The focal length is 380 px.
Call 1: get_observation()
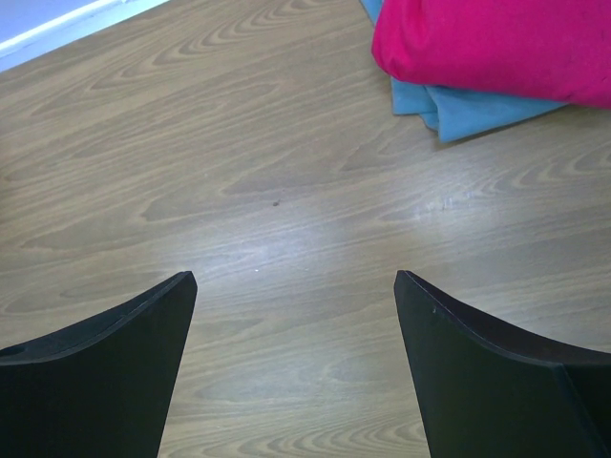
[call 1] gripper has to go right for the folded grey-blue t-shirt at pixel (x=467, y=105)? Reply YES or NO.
YES
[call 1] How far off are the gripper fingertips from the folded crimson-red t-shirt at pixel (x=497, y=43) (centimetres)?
24.1 cm
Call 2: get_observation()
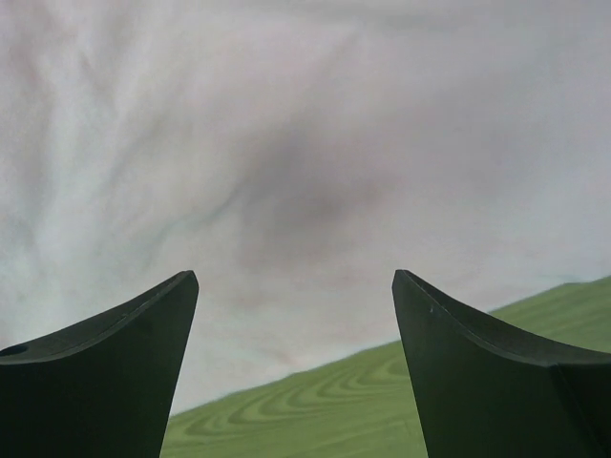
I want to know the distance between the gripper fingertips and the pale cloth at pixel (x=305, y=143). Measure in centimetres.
7.2 cm
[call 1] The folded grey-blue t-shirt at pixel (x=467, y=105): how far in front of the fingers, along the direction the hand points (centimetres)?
20.4 cm
